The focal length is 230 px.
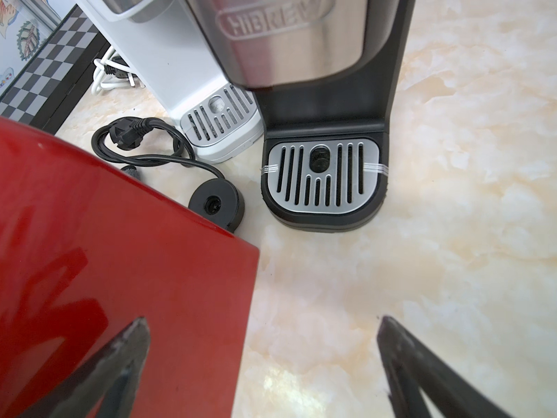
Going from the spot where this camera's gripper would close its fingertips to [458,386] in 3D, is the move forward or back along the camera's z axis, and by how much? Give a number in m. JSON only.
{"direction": "back", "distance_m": 0.029}

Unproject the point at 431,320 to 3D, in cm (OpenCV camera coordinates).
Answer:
(11.4, 7.8, 18.7)

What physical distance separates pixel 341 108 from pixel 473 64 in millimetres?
157

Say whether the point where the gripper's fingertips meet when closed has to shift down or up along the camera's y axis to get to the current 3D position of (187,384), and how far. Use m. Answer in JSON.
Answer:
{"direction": "down", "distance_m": 0.055}

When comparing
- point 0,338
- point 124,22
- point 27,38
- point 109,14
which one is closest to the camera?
point 0,338

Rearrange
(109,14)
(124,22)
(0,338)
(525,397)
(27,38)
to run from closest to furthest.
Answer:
(0,338) → (109,14) → (525,397) → (124,22) → (27,38)

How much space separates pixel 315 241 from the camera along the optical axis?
224 millimetres

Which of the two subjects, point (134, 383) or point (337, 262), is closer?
point (134, 383)

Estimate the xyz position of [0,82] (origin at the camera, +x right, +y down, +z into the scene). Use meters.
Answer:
(-0.672, -0.284, 0.506)

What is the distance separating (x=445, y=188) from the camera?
214mm

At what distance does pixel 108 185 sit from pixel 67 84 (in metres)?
0.460

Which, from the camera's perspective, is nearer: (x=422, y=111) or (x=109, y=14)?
(x=109, y=14)

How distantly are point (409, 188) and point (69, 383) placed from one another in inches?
9.62

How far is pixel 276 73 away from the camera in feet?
0.269

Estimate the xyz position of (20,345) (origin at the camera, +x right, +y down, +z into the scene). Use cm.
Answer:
(-8.4, 4.1, 7.2)

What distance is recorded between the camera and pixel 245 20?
67 mm

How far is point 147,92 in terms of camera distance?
1.173 ft

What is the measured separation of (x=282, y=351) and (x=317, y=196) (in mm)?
127

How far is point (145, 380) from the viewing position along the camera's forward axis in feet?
0.383

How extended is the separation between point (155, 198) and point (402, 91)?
0.867ft

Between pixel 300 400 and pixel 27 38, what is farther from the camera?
pixel 27 38

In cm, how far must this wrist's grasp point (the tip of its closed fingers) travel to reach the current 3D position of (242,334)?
12.6

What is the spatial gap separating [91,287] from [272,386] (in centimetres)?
16.4

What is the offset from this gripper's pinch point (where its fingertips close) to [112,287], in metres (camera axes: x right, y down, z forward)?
(-0.066, -0.015, 0.002)

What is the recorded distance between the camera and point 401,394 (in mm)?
87

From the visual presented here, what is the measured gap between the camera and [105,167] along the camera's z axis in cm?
9.2

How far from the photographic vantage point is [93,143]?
0.259 meters
